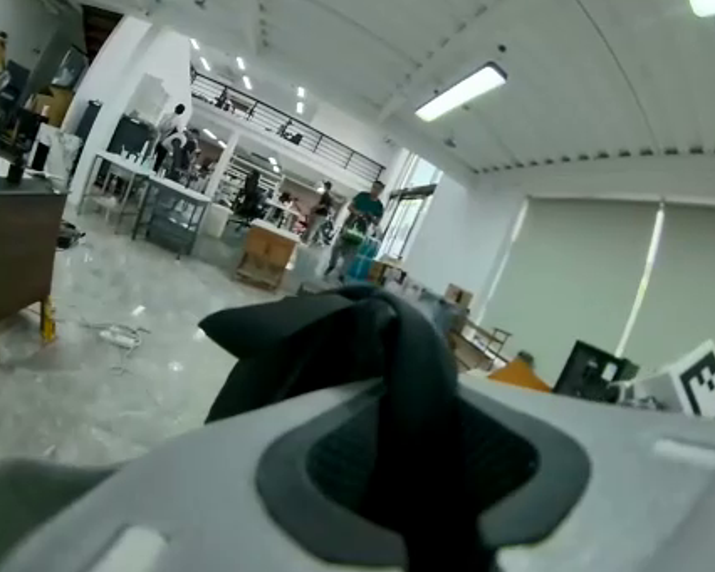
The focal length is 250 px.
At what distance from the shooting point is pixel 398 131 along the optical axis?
126.03 inches

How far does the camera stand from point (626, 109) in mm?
975

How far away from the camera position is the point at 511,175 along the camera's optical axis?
291.0cm

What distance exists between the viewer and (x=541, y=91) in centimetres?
139.9

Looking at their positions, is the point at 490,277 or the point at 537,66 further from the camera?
the point at 490,277

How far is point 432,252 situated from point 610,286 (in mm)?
2882

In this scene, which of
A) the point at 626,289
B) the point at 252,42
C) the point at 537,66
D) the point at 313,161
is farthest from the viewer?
the point at 313,161

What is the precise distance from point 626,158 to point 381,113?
2947mm

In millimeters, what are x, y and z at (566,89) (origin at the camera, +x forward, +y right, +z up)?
(1219, 1625, 1566)

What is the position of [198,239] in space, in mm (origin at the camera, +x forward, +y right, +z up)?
(3109, -2078, 552)

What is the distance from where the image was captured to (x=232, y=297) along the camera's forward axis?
2.558m

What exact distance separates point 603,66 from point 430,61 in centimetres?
144.4

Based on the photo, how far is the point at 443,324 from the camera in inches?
117.81

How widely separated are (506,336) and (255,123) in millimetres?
6492

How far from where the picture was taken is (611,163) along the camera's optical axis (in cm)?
156.4

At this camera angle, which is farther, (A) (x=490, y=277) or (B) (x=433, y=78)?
(A) (x=490, y=277)

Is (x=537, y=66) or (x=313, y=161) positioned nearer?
(x=537, y=66)

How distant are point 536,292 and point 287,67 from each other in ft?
13.869

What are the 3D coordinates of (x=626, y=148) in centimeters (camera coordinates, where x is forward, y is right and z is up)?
(131.6, 247.8, 123.8)

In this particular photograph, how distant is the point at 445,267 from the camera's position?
3.832 m

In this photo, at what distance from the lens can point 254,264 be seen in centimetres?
308.8

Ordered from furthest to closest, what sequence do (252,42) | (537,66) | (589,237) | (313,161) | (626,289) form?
(313,161)
(252,42)
(589,237)
(626,289)
(537,66)

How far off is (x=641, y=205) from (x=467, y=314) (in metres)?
2.363
